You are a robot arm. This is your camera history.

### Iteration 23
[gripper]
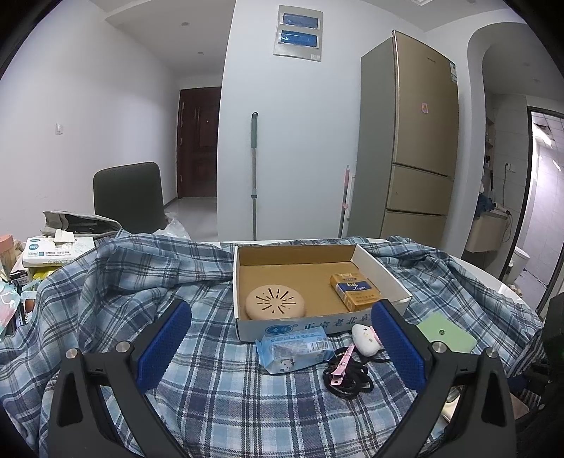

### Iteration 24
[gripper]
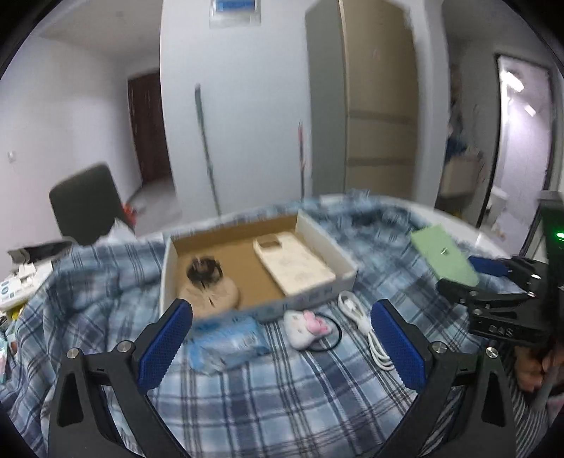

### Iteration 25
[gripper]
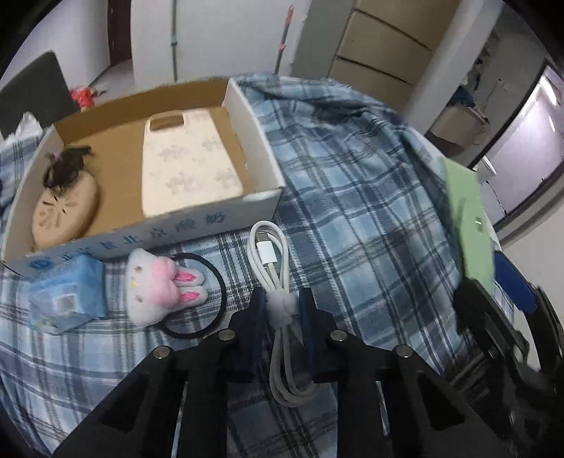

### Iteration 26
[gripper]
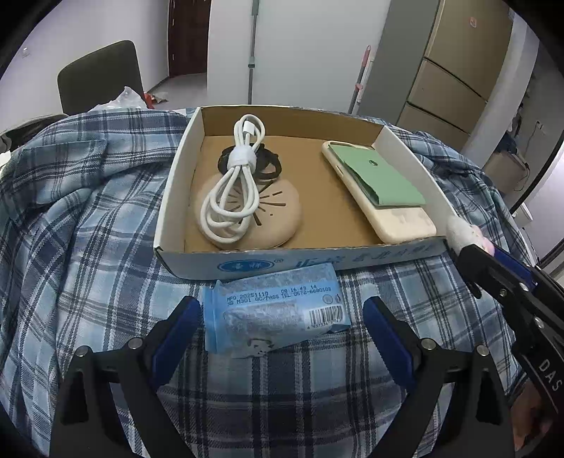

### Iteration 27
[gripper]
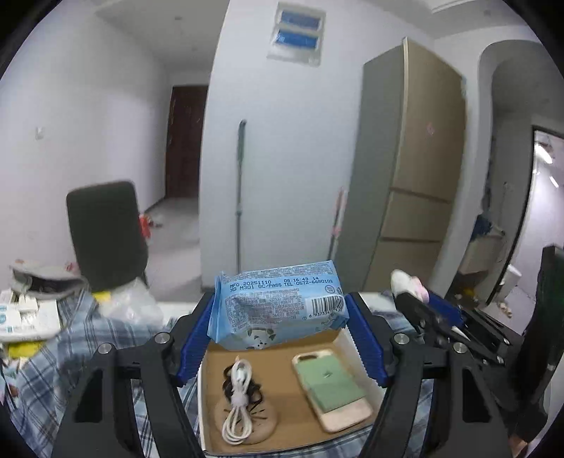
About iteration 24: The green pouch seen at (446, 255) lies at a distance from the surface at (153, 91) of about 4272 millimetres.
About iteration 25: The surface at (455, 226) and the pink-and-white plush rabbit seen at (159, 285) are 156 millimetres apart.
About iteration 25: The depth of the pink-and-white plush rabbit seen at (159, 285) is 101 millimetres.
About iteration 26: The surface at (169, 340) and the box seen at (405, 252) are 157 millimetres apart.
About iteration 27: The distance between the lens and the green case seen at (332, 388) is 244 millimetres.
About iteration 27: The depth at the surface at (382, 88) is 869 millimetres.
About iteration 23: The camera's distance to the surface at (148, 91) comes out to 2020 millimetres.
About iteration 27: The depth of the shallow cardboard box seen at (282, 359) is 316 millimetres.
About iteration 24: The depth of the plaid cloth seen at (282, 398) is 163 millimetres.
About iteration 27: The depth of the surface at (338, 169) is 1316 millimetres.
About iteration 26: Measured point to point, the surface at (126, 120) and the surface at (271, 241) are 209 millimetres apart.
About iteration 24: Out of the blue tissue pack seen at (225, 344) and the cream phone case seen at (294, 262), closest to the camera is the blue tissue pack.
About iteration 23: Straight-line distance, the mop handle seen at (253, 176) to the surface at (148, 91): 2364 millimetres.
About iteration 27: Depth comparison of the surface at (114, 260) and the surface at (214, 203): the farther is the surface at (214, 203).
